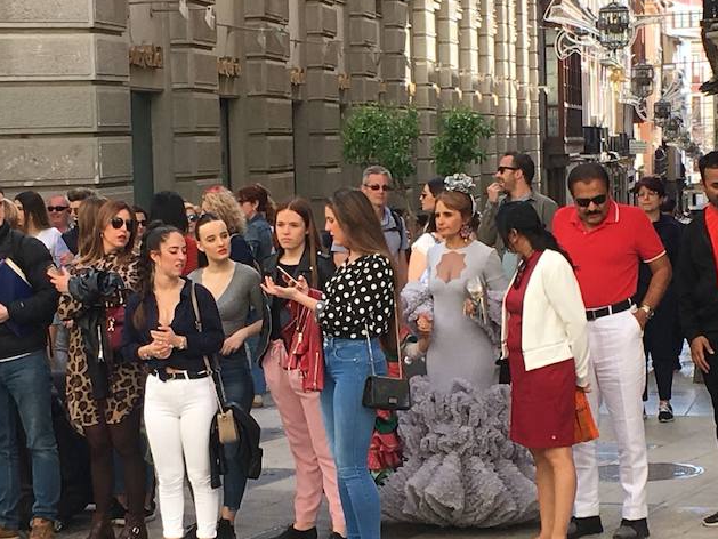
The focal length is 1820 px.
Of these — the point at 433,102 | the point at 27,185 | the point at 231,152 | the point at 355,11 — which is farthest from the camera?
the point at 433,102

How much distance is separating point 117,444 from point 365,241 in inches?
77.8

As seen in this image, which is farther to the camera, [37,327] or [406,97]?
[406,97]

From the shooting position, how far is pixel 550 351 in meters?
9.15

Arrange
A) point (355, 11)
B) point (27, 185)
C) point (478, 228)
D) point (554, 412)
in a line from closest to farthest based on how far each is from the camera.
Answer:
1. point (554, 412)
2. point (478, 228)
3. point (27, 185)
4. point (355, 11)

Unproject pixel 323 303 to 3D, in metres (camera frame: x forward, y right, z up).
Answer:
(9.05, -0.18, -0.17)

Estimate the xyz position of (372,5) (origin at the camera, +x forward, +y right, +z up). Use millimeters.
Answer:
(32278, 242, 4689)

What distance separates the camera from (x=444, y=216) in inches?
392

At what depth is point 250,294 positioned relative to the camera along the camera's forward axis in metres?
10.1

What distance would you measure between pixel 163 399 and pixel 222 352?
0.55 metres

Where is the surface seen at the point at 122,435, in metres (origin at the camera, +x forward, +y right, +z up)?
(9.91, -1.29, -0.91)

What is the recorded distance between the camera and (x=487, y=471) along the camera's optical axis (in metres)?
9.81

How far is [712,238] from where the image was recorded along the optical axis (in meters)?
9.93

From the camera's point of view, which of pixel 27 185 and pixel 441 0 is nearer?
pixel 27 185

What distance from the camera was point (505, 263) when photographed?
14225 mm

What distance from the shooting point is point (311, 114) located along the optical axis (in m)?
28.8

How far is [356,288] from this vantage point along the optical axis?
353 inches

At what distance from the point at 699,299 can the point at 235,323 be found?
2.54 meters

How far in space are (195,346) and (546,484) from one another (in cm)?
193

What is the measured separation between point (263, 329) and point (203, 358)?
0.63m

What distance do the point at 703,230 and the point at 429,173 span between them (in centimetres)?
2797

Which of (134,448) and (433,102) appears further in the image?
(433,102)

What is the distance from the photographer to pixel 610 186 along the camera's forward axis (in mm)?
10054
